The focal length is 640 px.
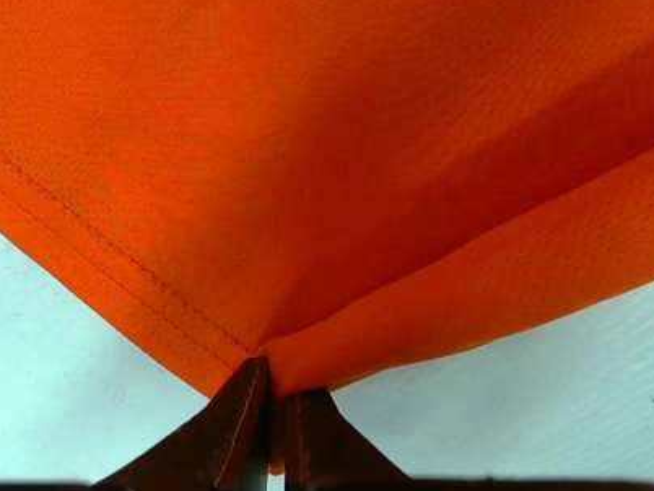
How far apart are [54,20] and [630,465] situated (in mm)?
161

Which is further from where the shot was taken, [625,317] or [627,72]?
[625,317]

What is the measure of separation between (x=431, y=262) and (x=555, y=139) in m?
0.032

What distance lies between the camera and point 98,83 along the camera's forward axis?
4.97 inches

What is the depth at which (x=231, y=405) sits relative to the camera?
0.111 m

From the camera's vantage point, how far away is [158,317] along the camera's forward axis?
5.80 inches

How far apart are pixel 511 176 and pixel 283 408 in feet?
0.207

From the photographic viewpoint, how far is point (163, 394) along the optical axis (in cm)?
16.1

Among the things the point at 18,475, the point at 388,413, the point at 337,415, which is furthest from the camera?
the point at 18,475

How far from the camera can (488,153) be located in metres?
0.122

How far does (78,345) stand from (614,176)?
0.418 feet

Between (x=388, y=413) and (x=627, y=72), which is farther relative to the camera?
(x=388, y=413)

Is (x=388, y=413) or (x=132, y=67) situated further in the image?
(x=388, y=413)

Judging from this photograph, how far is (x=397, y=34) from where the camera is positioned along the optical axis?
11.5 cm

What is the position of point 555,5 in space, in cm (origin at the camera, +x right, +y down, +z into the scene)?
(3.8, -4.0, 11.0)

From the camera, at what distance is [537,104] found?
0.385 feet

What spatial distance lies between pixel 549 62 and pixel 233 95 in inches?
2.25

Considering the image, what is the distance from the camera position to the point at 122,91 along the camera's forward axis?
12.6 centimetres

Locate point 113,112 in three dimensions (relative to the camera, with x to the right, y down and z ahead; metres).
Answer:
(-0.043, -0.026, 0.128)

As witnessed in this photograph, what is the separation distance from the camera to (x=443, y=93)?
119mm

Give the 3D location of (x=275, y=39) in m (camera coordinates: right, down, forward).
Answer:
(-0.009, -0.037, 0.118)

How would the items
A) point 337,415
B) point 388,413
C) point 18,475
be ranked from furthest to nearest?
1. point 18,475
2. point 388,413
3. point 337,415

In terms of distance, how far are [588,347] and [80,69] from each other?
12.1 cm
